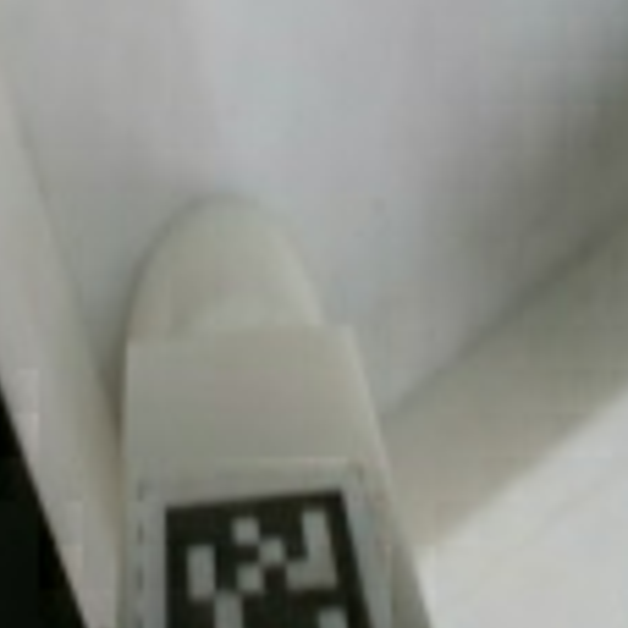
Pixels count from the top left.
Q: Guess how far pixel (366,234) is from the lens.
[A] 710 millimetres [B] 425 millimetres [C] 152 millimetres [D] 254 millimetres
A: [C]
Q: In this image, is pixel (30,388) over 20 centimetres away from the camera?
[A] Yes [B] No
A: [B]
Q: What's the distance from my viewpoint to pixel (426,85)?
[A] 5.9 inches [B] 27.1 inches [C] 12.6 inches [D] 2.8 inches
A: [A]
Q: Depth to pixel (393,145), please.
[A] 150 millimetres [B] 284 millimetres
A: [A]
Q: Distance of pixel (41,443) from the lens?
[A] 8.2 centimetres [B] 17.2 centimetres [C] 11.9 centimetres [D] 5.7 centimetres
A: [C]
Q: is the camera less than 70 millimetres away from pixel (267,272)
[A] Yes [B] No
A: [B]
